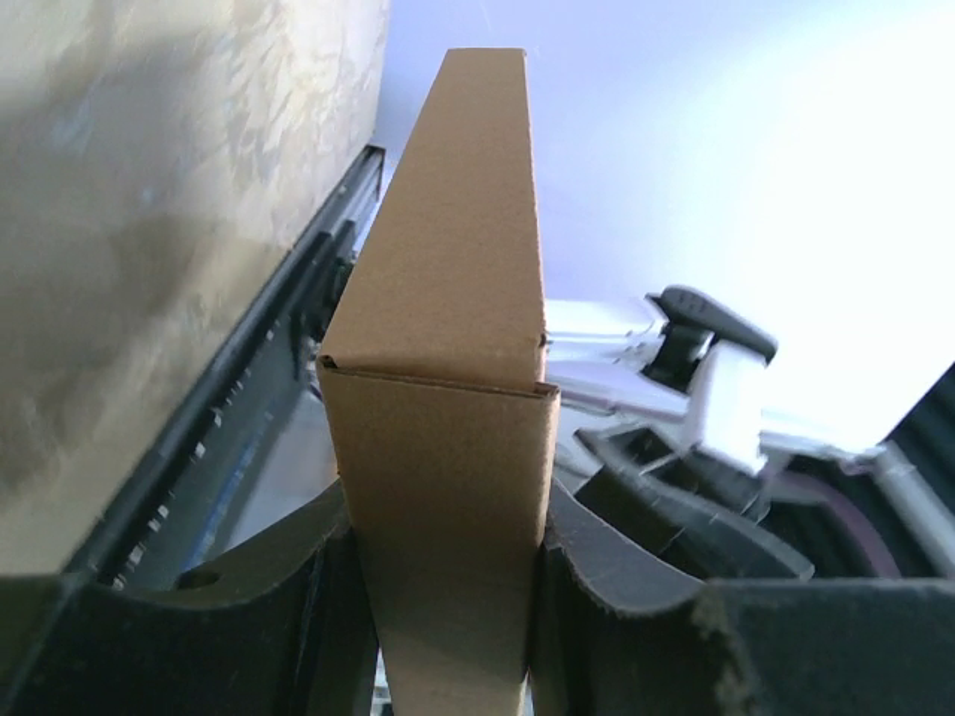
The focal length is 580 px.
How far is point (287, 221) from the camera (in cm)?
39.4
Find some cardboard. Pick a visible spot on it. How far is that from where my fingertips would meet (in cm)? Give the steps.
Where the fingertips would meet: pixel (454, 459), depth ≈ 14.8 cm
Cardboard: pixel (442, 413), depth ≈ 8.2 cm
Forward = object depth − fingertip depth = 8.2 − 14.8 = -6.6 cm
Right of the fingertips ≈ 0.2 cm
Down from the fingertips ≈ -1.7 cm
Total distance = √(forward² + right² + down²) = √((-6.6)² + 0.2² + (-1.7)²) = 6.8 cm
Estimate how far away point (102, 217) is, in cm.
18.1
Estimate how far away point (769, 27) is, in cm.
64.7
